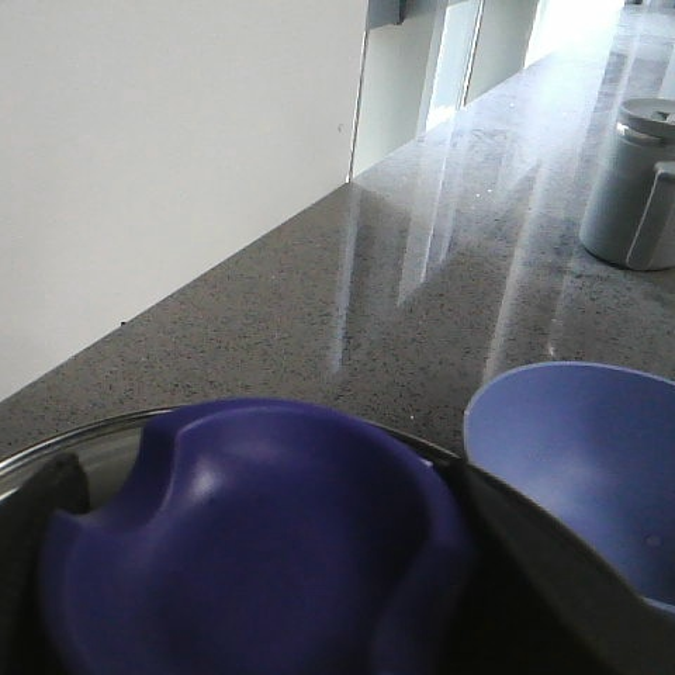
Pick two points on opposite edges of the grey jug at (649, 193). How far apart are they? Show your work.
Actual size ≈ 14.1 cm
Edge pixels: (629, 268), (674, 101)
Size in the image = √((674 - 629)² + (268 - 101)²) = 173 px
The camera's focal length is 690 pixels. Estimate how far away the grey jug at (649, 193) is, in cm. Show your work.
Depth = focal length × actual size / size in the image = 690 × 14.1 / 173 = 56.2 cm
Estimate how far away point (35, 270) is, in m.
0.404
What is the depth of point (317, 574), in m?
0.108
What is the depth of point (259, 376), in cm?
45.1
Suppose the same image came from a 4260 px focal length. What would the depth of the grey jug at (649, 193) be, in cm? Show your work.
Depth = focal length × actual size / size in the image = 4260 × 14.1 / 173 = 347.2 cm
